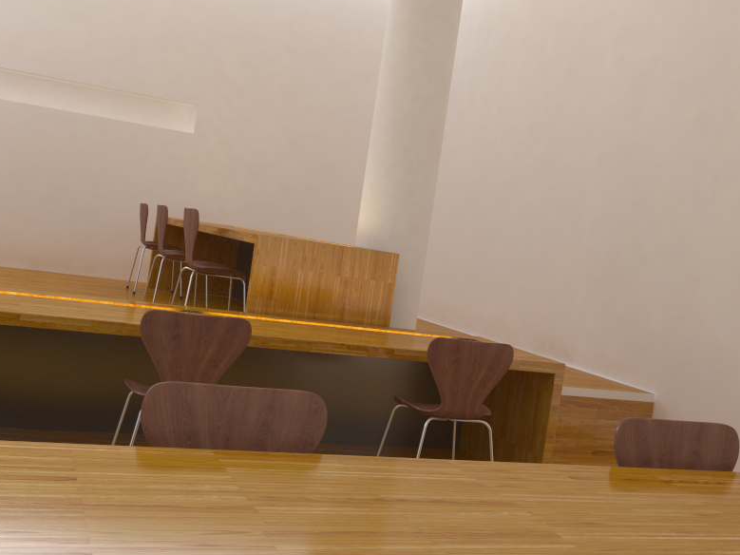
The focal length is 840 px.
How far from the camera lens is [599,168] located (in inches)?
227

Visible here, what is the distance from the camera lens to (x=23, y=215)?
6980 mm

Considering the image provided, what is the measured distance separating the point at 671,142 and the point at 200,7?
14.1 feet

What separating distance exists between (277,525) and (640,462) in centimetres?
117

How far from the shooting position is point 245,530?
3.90ft

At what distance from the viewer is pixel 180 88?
7.39 metres

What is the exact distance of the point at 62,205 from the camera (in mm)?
7095

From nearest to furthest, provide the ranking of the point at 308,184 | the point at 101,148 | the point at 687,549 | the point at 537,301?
1. the point at 687,549
2. the point at 537,301
3. the point at 101,148
4. the point at 308,184

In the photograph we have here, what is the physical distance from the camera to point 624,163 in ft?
18.2

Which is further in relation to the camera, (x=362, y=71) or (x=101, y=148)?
(x=362, y=71)

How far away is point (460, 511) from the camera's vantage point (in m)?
1.43

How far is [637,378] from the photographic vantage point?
5219 millimetres

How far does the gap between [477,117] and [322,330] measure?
4.11 meters

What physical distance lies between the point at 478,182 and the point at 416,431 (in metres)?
3.29

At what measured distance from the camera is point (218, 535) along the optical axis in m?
1.15

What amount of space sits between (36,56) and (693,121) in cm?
515

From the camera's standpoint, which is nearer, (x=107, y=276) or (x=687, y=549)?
(x=687, y=549)

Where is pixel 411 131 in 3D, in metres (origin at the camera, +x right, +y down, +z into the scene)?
(0.24, -0.83, 4.78)

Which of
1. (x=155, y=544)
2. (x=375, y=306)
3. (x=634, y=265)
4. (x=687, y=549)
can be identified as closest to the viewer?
(x=155, y=544)

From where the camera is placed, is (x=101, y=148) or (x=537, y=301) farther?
(x=101, y=148)

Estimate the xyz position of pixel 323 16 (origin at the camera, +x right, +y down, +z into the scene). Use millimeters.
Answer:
(-438, -2458, 7839)

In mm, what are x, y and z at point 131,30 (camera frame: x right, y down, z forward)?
(-2073, -2143, 7171)

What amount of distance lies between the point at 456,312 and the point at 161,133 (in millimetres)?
3028
